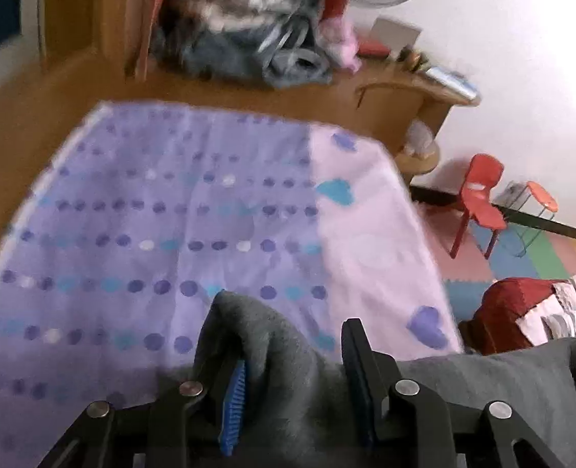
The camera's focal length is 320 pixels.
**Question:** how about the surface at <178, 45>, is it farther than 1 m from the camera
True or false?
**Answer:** False

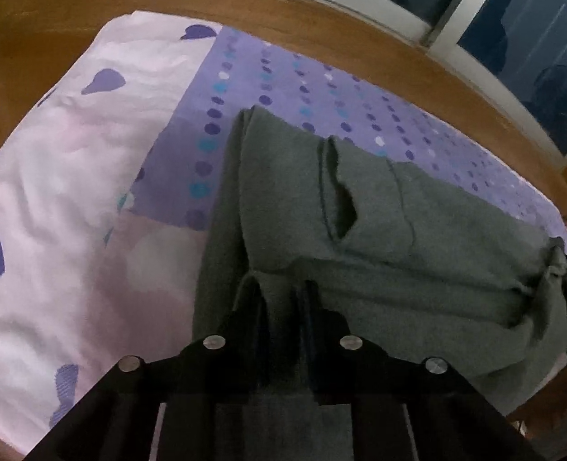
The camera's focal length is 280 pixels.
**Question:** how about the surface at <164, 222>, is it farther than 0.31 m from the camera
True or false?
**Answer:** False

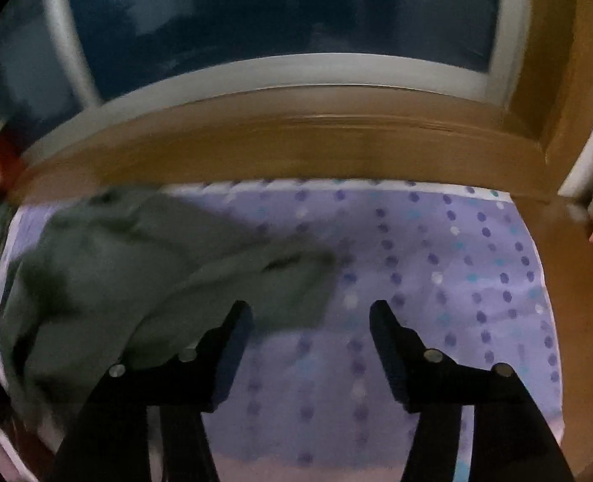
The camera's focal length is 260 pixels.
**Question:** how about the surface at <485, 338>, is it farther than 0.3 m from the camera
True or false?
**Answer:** False

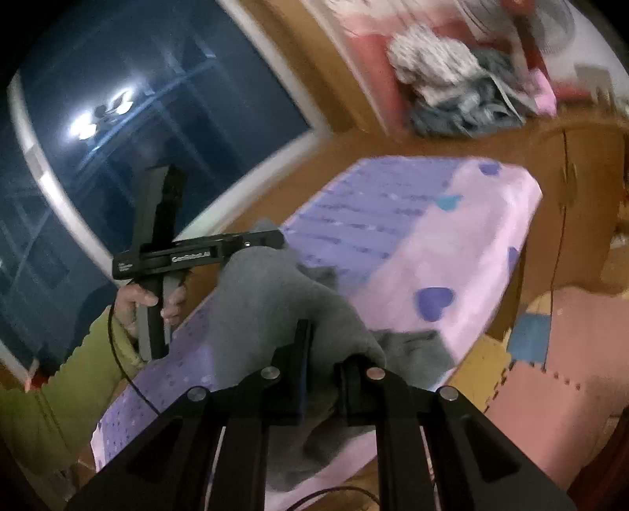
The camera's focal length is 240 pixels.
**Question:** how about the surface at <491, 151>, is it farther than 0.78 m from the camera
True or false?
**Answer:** False

